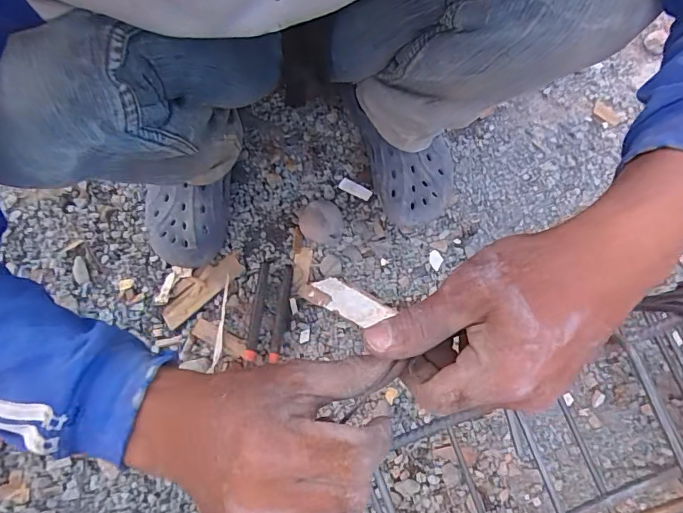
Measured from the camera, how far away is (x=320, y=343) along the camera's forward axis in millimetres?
622

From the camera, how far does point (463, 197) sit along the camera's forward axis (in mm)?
661

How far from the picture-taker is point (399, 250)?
0.645 metres

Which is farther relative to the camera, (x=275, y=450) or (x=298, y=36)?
(x=298, y=36)

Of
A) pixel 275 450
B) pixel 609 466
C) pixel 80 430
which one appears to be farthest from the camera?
pixel 609 466

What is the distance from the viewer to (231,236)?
659 millimetres

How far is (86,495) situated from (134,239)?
13.02 inches

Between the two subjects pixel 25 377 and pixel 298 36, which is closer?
pixel 25 377

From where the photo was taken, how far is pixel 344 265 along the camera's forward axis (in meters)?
0.640

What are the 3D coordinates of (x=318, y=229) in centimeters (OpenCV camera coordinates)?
(-3.0, -3.6, 62.7)

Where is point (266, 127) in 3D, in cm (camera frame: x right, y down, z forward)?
(-10.9, -18.7, 68.3)

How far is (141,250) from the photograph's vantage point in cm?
65.6

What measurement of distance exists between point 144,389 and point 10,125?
153 millimetres

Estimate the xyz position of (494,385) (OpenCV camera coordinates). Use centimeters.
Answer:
(6.8, 5.7, 20.8)

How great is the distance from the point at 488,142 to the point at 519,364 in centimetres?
53.2

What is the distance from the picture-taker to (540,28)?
0.943ft

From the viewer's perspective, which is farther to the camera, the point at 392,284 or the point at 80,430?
the point at 392,284

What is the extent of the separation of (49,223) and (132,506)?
39.5 centimetres

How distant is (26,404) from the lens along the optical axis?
9.56 inches

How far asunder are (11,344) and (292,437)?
0.165 meters

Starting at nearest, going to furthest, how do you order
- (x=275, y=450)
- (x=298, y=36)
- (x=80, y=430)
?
(x=275, y=450) < (x=80, y=430) < (x=298, y=36)

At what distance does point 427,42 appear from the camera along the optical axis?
37.3 cm

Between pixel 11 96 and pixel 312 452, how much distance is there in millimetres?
224
